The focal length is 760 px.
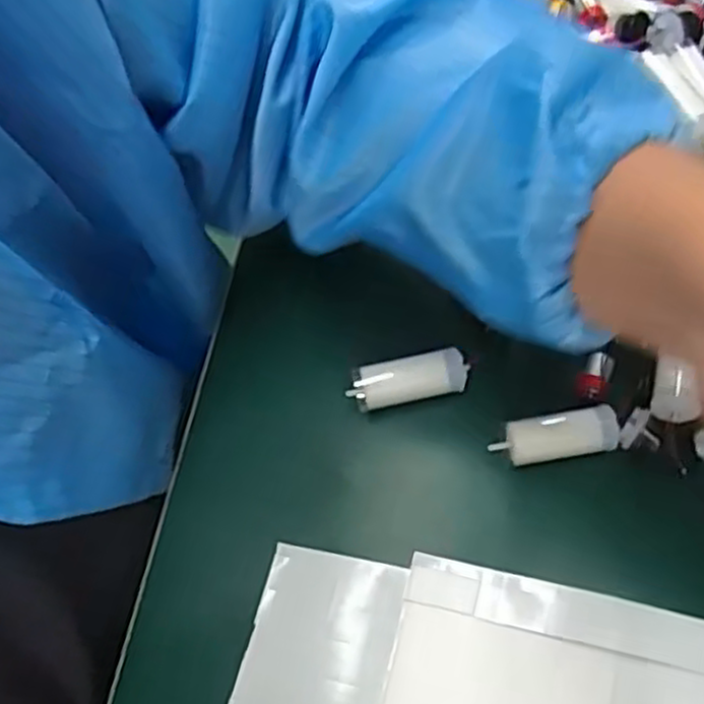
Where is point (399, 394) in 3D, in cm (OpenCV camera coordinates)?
(2.3, 2.1, 35.2)

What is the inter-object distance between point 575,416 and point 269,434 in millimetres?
143

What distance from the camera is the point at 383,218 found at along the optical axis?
0.29 metres

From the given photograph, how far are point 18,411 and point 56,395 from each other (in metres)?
0.01

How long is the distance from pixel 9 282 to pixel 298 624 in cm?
17.2

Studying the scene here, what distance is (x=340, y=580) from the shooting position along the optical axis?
319 mm

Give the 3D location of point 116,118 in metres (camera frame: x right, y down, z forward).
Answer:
(-0.073, -0.073, 0.257)

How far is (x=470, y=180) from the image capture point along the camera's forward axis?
0.27 meters

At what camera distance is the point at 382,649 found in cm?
30.5

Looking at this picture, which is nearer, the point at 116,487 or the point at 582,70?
the point at 582,70

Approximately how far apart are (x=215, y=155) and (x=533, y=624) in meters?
0.23

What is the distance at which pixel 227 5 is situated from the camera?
27.7 centimetres

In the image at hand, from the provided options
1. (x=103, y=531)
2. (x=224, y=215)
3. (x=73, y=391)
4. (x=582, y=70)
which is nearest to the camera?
(x=582, y=70)

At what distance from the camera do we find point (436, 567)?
1.041 feet

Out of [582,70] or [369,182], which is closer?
[582,70]

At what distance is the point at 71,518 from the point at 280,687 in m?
0.11

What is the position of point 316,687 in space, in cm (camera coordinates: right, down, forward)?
(-1.4, 13.6, 30.1)

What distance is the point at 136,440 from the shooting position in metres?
0.31

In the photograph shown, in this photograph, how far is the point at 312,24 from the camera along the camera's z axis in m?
0.29

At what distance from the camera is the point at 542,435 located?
33.1 cm

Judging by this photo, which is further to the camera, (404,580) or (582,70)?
(404,580)

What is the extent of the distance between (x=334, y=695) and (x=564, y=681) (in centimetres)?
9.3

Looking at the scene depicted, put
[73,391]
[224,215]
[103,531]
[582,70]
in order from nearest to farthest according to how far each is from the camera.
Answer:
[582,70], [73,391], [103,531], [224,215]
